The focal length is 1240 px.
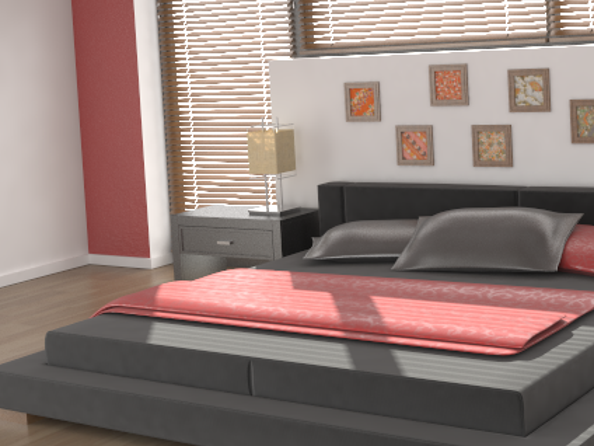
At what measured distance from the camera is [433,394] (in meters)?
3.66

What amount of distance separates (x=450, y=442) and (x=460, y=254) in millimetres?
1763

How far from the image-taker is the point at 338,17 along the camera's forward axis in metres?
6.62

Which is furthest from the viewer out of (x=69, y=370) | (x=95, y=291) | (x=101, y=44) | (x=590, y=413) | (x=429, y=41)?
(x=101, y=44)

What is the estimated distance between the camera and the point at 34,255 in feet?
23.8

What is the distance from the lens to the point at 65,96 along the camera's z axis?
24.3ft

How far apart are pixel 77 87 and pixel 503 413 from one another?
459 cm

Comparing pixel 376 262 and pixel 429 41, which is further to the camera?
pixel 429 41

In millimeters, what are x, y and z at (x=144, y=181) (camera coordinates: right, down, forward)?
(-899, -244, 7308)

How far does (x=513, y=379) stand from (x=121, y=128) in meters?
4.19

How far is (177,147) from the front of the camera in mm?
7362

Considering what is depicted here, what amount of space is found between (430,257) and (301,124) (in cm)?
153

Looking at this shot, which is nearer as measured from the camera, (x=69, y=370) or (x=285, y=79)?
(x=69, y=370)

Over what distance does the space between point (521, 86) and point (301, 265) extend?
1342 millimetres

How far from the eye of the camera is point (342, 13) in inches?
259

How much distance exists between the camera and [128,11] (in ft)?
23.6

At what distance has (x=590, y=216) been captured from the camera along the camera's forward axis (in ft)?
18.2

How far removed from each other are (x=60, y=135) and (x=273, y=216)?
70.4 inches

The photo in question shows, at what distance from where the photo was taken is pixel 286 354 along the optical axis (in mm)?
4033

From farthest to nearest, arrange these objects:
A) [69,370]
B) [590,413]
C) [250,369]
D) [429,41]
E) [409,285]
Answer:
[429,41]
[409,285]
[69,370]
[250,369]
[590,413]

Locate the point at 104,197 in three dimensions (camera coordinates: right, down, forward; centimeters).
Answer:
(-117, -16, 751)

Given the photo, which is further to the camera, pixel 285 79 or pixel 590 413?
pixel 285 79

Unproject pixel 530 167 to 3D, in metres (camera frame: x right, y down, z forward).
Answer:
(1.08, -0.26, 5.86)
